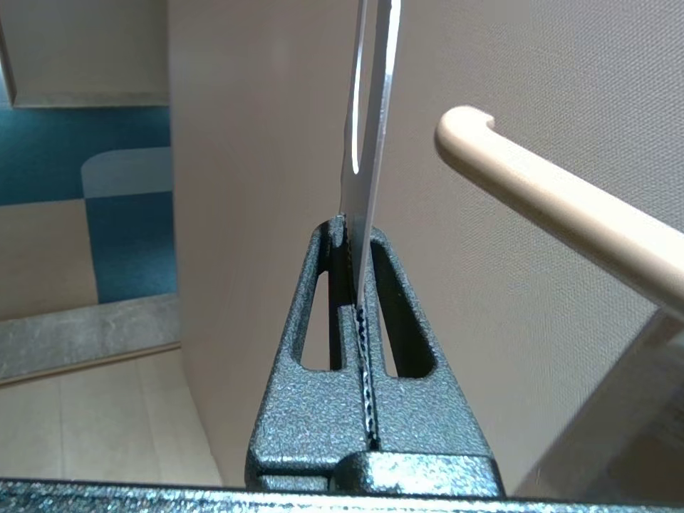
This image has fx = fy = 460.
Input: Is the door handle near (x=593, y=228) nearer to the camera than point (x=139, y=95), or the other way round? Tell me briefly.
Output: The door handle near (x=593, y=228), I think.
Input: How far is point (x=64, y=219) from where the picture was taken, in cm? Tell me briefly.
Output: About 169 centimeters from the camera.
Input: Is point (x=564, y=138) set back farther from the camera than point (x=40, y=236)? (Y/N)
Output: N
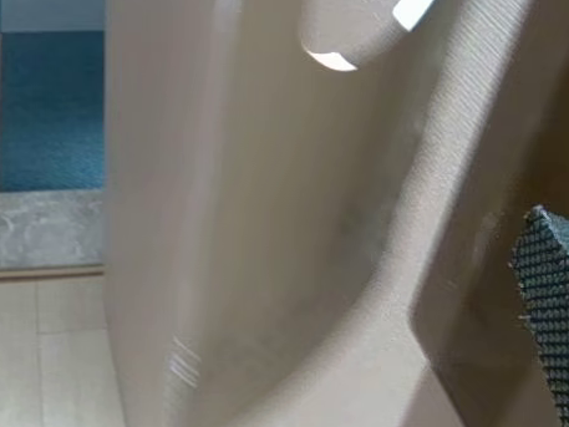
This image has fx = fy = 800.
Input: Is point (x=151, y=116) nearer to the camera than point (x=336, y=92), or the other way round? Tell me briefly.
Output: Point (x=336, y=92), I think.
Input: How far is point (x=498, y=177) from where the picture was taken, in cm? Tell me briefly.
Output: About 21 centimeters from the camera.
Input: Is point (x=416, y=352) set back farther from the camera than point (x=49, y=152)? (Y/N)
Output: N
